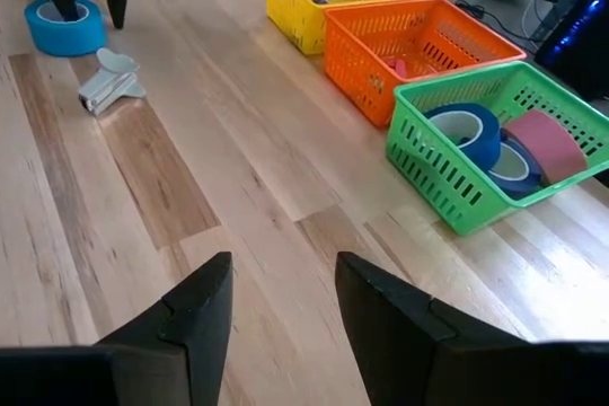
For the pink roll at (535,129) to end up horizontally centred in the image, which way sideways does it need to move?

left

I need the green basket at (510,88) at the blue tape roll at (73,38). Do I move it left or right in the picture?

left

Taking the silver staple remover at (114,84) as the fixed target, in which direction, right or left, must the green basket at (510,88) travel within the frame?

left

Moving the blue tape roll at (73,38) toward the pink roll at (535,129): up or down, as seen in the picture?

down

